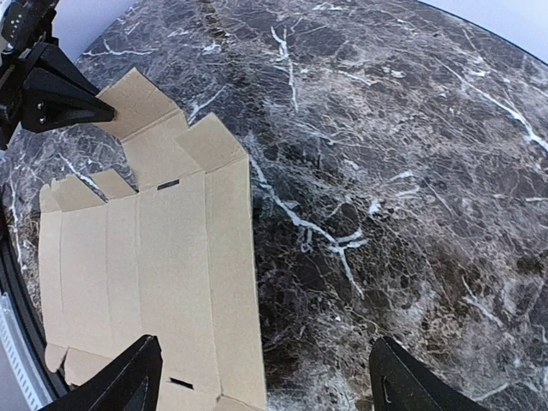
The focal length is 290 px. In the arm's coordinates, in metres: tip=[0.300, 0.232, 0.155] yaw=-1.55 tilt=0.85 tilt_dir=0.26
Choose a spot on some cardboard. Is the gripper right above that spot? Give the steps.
Cardboard: at (113, 287)
Going straight down, the gripper lands at: (313, 331)
Error right in the picture ≈ -0.203 m
Error up in the picture ≈ 0.035 m
Picture right, in the arm's axes = (cos(yaw), sin(yaw)) = (cos(-1.55), sin(-1.55)) = (0.021, -1.000)
Picture up, in the arm's axes = (-sin(yaw), cos(yaw)) = (1.000, 0.021)
Move = error right * picture right + error up * picture up = -0.203 * (0.021, -1.000) + 0.035 * (1.000, 0.021) = (0.031, 0.204) m
Target = tip + move = (0.300, 0.232) + (0.031, 0.204) = (0.331, 0.436) m
Distance to move = sqrt(0.031^2 + 0.204^2) = 0.206 m
Lined up (within 0.02 m)? 0.206 >= 0.02, so no
